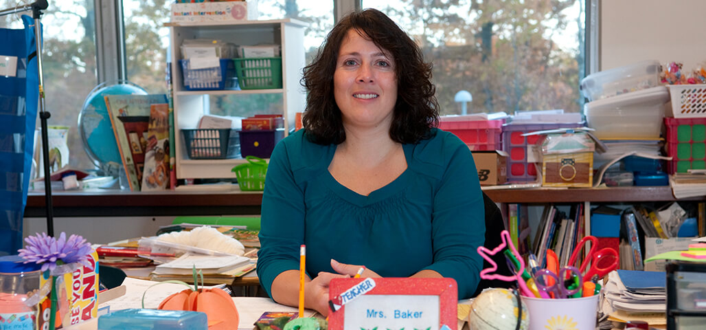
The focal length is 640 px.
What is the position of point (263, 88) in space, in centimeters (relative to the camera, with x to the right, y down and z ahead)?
(-42, -36, 304)

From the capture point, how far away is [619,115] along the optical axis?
2771 mm

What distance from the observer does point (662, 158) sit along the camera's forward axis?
2688 mm

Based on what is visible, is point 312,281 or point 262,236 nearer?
point 312,281

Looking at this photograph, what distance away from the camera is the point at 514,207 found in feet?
9.12

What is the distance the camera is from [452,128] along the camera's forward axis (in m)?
2.91

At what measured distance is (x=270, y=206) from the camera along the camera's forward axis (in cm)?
147

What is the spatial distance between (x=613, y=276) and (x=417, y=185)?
1.50 ft

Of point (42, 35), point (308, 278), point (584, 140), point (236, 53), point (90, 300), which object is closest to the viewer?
point (90, 300)

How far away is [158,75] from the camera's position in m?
3.55

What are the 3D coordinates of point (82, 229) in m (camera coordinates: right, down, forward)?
(-1.27, 0.30, 3.01)

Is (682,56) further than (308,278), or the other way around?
(682,56)

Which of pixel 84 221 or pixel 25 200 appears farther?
pixel 84 221

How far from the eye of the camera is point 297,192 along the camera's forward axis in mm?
1486

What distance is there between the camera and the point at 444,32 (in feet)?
11.0

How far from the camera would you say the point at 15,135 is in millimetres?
2316

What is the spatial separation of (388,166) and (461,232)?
247 mm

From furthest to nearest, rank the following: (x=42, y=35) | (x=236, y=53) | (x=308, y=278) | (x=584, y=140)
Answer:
(x=236, y=53) → (x=584, y=140) → (x=42, y=35) → (x=308, y=278)

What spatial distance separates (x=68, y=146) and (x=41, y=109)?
1.43 meters

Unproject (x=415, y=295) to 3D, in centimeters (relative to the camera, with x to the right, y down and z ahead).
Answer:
(9, 18, 89)

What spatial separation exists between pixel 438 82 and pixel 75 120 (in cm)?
201

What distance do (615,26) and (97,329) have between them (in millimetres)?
2801

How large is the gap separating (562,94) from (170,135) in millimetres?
1969
